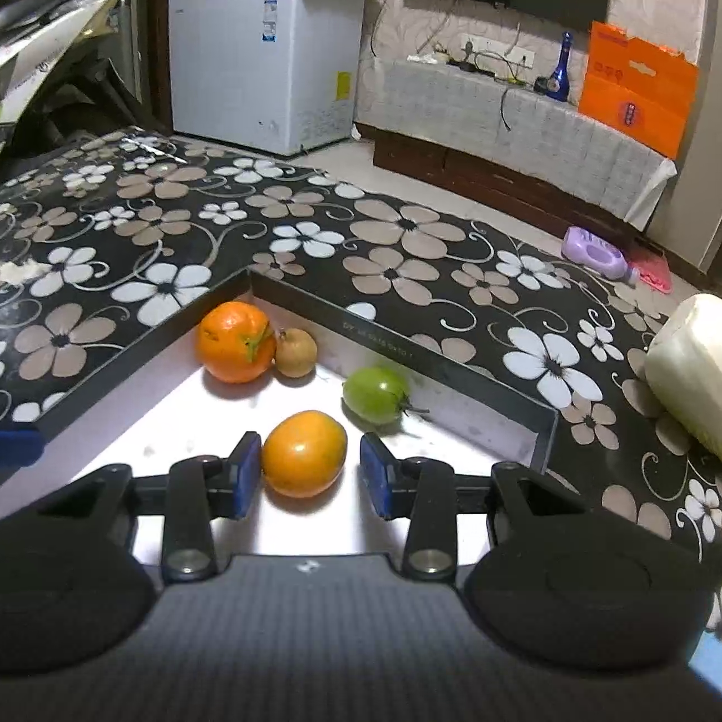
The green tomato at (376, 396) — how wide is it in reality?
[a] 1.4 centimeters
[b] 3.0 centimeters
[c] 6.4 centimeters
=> b
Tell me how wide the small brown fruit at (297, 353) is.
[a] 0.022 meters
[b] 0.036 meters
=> a
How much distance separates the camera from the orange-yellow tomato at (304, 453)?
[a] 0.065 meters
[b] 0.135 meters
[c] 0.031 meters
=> b
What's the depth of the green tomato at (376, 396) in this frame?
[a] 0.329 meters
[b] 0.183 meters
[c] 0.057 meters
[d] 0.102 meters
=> b
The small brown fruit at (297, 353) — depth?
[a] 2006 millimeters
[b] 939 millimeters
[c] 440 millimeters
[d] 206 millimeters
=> d
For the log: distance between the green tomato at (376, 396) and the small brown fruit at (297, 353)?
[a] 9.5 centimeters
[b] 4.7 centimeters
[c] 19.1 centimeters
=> b
